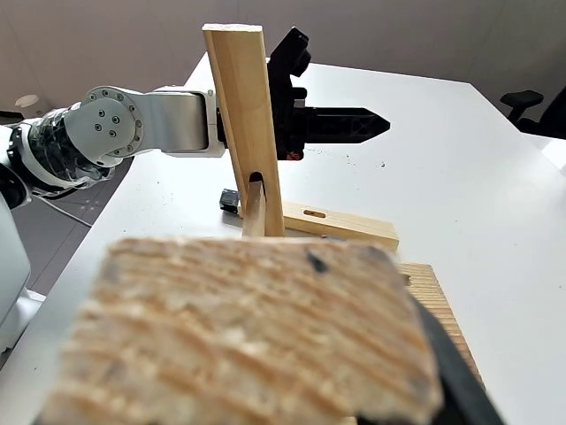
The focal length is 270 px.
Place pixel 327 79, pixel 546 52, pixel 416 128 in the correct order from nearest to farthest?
1. pixel 416 128
2. pixel 327 79
3. pixel 546 52

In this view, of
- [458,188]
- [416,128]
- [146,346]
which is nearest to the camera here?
[146,346]

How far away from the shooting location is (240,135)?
7.22 inches

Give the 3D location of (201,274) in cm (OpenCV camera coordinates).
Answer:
(-1.7, 1.1, 6.2)

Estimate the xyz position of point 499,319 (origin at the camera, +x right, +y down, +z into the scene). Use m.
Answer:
(0.254, 0.103, 0.304)

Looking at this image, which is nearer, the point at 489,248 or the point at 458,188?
the point at 489,248

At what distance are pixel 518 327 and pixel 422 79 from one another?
29.15 inches

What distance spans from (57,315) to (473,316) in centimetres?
44.1

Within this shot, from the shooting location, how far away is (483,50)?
3.952ft

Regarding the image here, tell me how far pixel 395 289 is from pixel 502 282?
38.1cm

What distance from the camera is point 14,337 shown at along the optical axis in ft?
0.801

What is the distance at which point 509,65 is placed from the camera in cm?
123.6

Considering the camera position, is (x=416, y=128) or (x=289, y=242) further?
(x=416, y=128)

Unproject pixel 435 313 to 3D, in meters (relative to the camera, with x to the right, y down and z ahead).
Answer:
(0.137, 0.072, 0.228)

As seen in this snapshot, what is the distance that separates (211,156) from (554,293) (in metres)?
0.443

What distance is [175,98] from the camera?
214 millimetres

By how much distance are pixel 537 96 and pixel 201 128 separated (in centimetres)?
153.2

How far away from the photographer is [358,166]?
473mm

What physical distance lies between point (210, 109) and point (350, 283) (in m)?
0.209

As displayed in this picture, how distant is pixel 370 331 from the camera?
5.5cm

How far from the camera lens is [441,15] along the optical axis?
1.131 metres

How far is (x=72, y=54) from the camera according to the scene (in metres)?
1.301

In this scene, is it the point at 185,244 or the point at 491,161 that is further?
the point at 491,161
